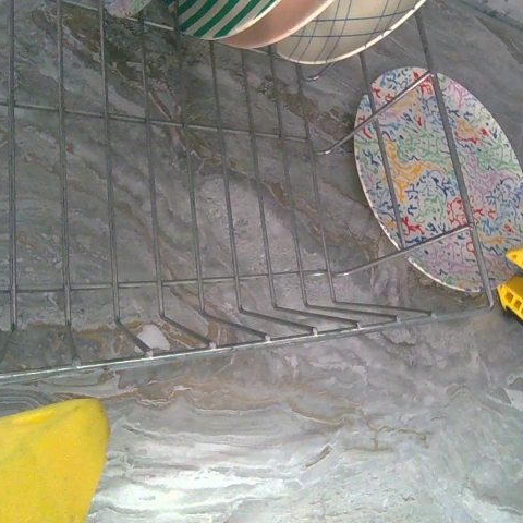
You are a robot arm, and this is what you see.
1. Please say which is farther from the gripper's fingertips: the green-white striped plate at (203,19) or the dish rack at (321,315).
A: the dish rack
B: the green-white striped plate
B: the green-white striped plate
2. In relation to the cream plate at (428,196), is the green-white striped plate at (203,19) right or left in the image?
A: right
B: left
B: left
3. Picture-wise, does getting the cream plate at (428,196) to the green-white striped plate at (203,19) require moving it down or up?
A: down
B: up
B: up
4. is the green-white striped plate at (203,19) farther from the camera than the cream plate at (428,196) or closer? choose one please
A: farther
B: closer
B: closer
